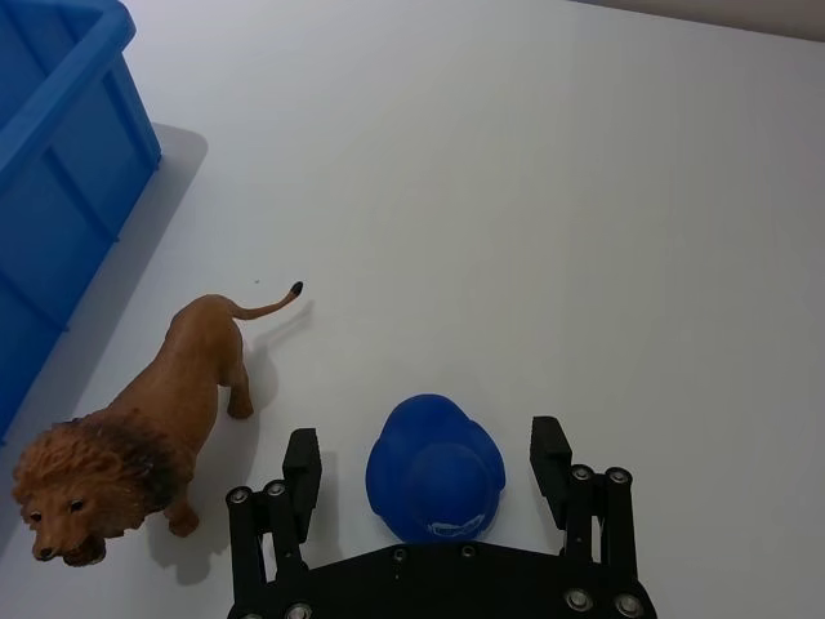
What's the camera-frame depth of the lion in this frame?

5.6 inches

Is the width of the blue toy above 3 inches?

nope

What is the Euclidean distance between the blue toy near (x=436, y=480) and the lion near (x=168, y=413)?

3.1 inches

